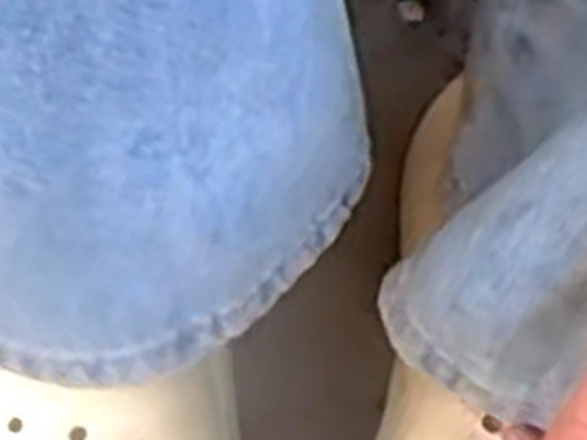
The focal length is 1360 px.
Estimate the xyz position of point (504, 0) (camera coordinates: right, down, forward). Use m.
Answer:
(0.058, -0.061, 0.387)

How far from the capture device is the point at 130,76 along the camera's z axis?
0.910 ft

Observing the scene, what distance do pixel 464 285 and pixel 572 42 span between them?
73 mm

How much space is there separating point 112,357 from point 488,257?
9.5 centimetres

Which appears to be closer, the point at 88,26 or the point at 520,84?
the point at 88,26

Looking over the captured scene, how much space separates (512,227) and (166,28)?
0.333 ft

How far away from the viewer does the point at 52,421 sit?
38.5 cm

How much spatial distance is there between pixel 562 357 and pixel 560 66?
0.258 feet

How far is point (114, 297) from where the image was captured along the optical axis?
1.065 feet

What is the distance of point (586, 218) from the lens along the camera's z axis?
0.304 meters

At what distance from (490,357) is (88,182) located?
11.7cm

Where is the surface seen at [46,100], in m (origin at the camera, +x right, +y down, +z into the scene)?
(-0.050, -0.024, 0.273)

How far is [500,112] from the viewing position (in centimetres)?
40.2

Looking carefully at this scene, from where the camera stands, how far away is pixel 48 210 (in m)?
0.296

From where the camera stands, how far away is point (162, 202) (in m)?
0.307

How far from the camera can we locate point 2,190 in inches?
11.40

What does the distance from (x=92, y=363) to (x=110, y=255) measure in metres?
0.039

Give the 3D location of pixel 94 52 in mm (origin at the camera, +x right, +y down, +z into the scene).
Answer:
(-40, -33, 268)

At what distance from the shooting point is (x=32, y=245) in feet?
0.993
